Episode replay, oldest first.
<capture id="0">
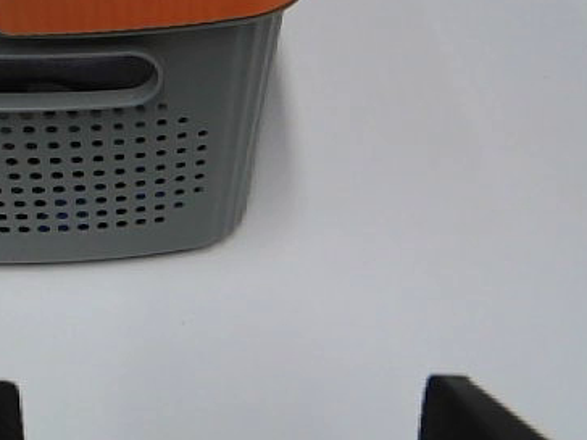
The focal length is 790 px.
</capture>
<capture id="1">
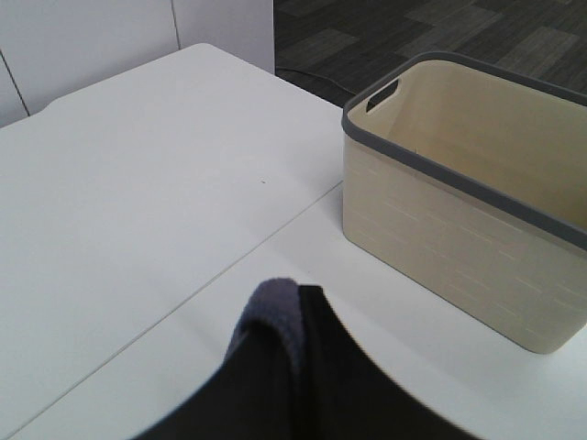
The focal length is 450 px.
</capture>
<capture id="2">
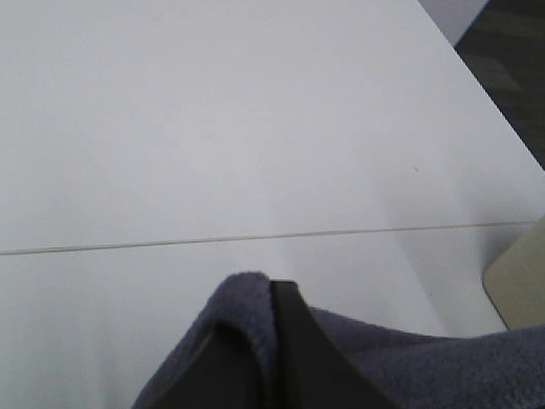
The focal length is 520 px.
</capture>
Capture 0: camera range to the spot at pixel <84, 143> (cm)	37
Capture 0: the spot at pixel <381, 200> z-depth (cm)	51
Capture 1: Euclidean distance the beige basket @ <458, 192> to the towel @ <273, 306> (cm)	42
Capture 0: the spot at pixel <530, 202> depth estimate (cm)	53
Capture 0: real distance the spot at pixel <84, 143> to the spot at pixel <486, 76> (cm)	36
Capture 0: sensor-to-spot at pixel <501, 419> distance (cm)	11
